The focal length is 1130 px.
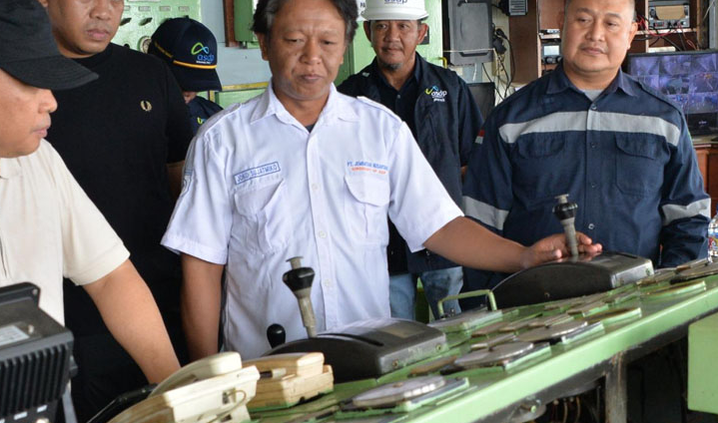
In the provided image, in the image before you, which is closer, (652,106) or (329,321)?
(329,321)

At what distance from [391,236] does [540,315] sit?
1.56 m

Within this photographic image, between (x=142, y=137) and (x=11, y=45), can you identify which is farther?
(x=142, y=137)

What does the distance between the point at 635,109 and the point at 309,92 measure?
3.70 ft

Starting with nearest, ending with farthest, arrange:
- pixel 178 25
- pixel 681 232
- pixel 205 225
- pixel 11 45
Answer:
pixel 11 45
pixel 205 225
pixel 681 232
pixel 178 25

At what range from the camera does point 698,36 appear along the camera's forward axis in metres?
9.01

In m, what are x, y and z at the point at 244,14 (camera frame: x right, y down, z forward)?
(-0.63, -1.09, 6.27)

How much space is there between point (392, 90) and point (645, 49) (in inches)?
203

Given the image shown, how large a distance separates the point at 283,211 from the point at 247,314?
0.25 m

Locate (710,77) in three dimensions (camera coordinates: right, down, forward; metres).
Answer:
(2.50, -0.95, 8.25)

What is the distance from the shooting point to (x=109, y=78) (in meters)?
2.70

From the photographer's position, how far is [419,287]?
13.2ft

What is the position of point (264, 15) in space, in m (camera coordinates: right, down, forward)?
(-0.21, -0.44, 2.54)

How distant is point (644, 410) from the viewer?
8.34 feet

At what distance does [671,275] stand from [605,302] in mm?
304

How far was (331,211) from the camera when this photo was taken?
2.53 meters

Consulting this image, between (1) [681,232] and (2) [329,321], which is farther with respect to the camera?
(1) [681,232]

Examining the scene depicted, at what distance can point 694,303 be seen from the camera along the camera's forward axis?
2.08m

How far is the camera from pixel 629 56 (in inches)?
314

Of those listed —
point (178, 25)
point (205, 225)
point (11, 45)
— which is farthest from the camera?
point (178, 25)

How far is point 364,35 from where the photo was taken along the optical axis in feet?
22.9

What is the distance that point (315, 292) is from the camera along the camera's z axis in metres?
2.52

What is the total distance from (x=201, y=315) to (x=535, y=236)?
1.11 meters
